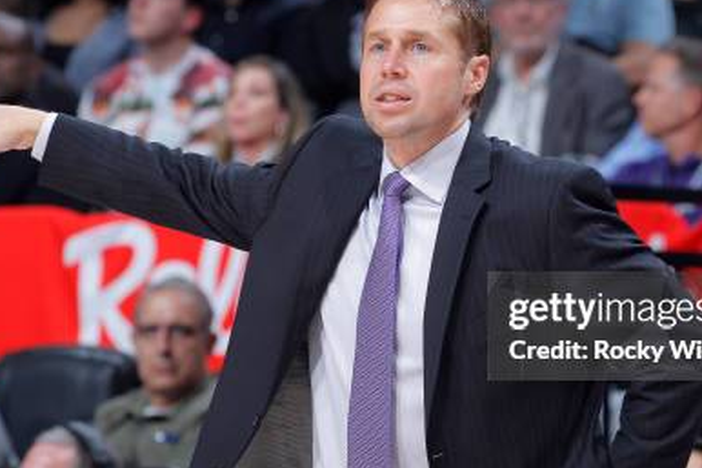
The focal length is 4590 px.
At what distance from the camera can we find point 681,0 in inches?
845

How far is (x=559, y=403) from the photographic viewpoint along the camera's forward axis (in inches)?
301

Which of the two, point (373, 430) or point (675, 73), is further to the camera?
point (675, 73)

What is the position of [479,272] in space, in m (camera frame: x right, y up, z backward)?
(0.21, -0.06, -7.65)

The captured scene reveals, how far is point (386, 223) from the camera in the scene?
7750 mm

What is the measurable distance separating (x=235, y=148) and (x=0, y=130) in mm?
9876

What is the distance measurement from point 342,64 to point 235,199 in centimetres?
1201

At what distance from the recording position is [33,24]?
69.3ft

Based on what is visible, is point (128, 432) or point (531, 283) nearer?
point (531, 283)

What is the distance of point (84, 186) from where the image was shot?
321 inches

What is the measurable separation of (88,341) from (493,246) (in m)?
9.33

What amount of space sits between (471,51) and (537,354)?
1.83 feet

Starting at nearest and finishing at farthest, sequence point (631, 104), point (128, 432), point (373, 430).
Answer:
point (373, 430)
point (128, 432)
point (631, 104)

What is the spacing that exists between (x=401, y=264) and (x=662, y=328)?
0.45m

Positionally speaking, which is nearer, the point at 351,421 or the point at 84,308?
the point at 351,421

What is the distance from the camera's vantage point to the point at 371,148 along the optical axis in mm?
8038

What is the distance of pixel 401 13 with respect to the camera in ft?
25.3

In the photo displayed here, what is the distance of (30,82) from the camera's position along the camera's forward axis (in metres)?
18.8

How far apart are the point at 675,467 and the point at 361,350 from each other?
1.83ft

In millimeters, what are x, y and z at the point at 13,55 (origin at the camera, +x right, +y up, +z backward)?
(-1377, 728, -18741)

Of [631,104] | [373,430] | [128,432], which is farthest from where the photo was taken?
[631,104]

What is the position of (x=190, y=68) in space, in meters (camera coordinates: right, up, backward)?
(-0.67, 0.69, -19.22)

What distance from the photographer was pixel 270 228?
7919 millimetres
